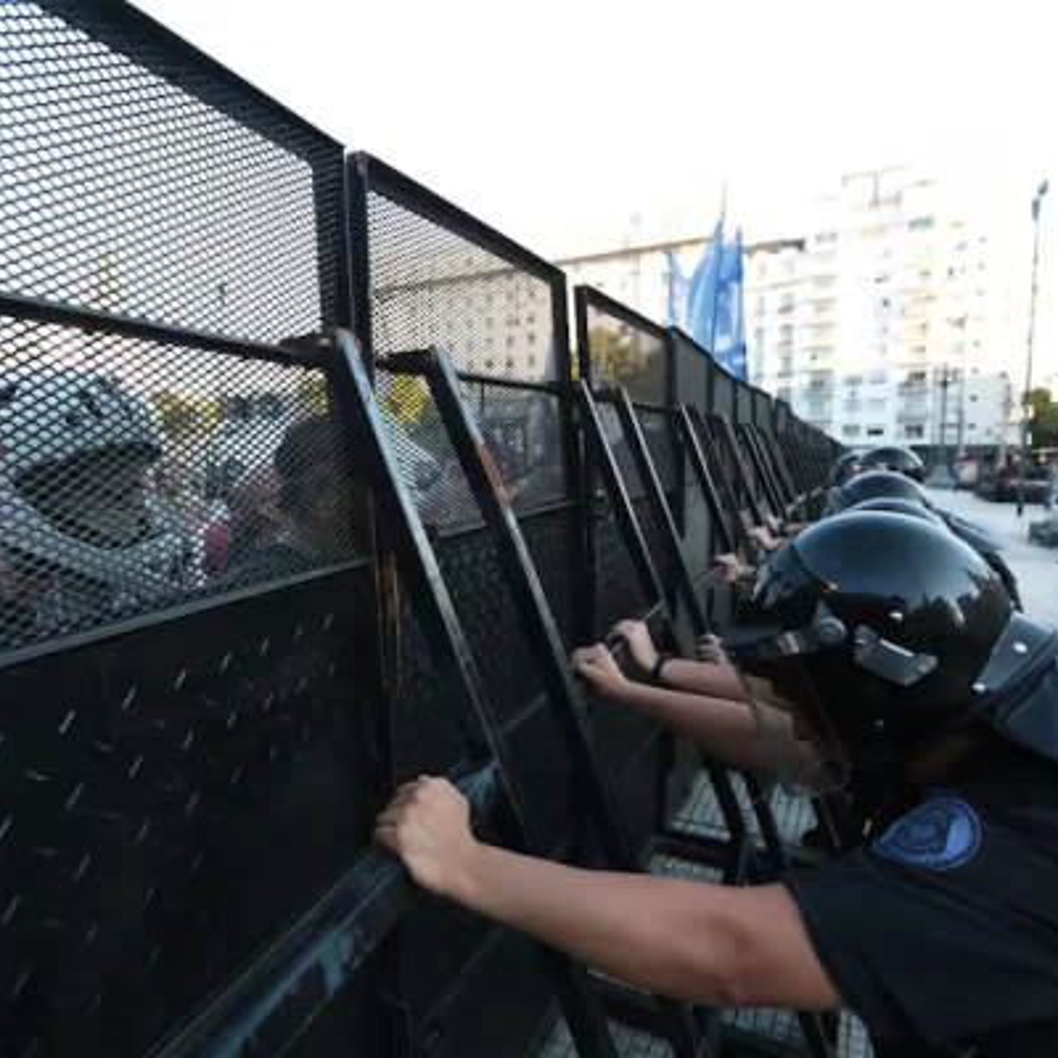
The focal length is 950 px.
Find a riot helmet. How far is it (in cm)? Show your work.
Position in the image: (876, 641)
Endpoints: (733, 662), (1054, 630)
Size in the image = √((1054 - 733)² + (662 - 630)²) = 323 px
Physical size ≈ 30.0 cm
Depth = focal length · physical size / size in the image = 950 · 30.0 / 323 = 88.2 cm
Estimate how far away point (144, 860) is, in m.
0.69
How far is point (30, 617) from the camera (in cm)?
61.9
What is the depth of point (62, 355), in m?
0.66
